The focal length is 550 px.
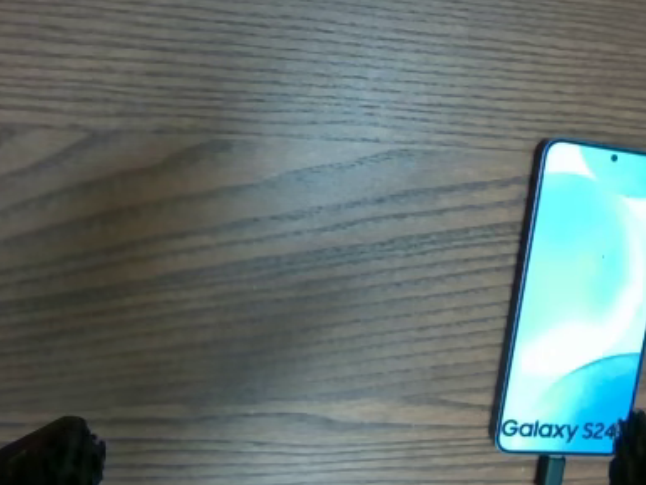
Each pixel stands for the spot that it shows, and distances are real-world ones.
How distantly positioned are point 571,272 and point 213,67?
7.53 inches

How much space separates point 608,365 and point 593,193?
3.49 inches

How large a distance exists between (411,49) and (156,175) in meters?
0.125

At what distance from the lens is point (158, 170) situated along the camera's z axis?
0.238m

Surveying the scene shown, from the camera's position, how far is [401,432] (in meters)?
0.267

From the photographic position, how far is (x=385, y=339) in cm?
26.0

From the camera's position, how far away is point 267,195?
0.245 m

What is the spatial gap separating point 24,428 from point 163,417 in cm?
5.8

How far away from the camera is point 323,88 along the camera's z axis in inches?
9.55

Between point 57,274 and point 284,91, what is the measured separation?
0.124 meters

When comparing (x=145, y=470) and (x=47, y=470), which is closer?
(x=47, y=470)

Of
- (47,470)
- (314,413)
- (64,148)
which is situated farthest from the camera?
(314,413)

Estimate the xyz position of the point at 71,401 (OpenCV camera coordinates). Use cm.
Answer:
(-11.0, 7.0, 24.5)

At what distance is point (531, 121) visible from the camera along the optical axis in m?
0.256

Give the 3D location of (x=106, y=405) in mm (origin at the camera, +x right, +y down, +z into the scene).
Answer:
(-96, 72, 247)

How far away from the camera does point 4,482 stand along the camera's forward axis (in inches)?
2.92

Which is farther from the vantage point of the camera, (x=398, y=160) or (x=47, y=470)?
(x=398, y=160)

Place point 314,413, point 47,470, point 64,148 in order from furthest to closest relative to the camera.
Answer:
point 314,413
point 64,148
point 47,470

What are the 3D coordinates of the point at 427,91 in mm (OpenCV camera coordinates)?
(48, -69, 248)

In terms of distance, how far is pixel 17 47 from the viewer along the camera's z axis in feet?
0.742

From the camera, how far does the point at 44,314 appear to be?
23.9 centimetres

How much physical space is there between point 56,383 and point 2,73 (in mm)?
130
